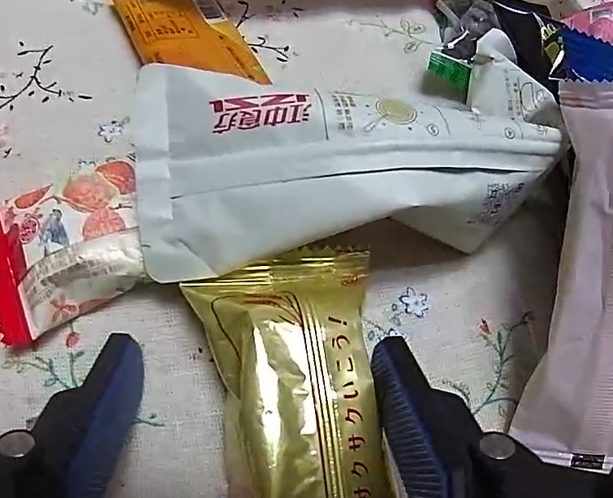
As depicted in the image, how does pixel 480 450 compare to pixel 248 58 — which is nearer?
pixel 480 450

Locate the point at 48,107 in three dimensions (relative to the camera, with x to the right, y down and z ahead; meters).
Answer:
(-0.083, -0.046, 0.143)

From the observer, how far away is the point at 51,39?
0.509 feet

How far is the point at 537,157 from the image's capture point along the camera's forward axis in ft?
0.43

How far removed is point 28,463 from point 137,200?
67mm

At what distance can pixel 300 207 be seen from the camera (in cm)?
11.8

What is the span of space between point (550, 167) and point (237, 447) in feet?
0.38

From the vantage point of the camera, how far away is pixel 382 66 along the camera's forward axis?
18.6 centimetres

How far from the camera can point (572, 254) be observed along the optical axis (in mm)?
123

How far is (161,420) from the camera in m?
0.11

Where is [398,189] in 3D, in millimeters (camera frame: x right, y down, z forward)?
(23, -14, 121)

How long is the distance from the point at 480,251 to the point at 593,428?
67 millimetres

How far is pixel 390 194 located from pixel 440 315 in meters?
0.04

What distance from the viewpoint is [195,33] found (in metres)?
0.16

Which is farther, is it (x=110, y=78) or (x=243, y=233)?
(x=110, y=78)

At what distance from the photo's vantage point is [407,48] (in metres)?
0.20

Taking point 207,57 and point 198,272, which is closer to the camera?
point 198,272
